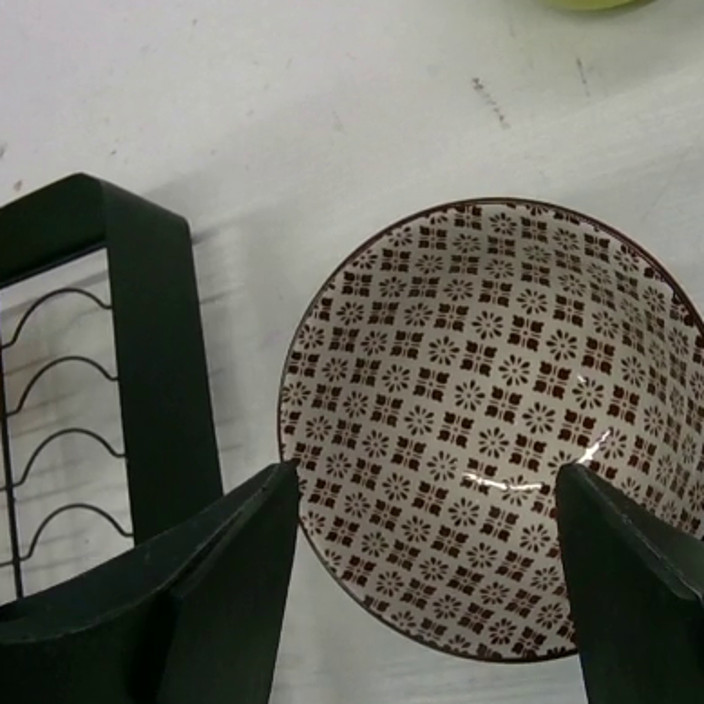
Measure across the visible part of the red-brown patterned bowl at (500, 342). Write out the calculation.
Real size ~ 11.4 cm
Edge pixels: (326, 567), (670, 278)
Size in pixels = sqrt((670 - 326)**2 + (567 - 278)**2) = 449 px
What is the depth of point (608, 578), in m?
0.106
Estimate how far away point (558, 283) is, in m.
0.199
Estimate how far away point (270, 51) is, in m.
0.334
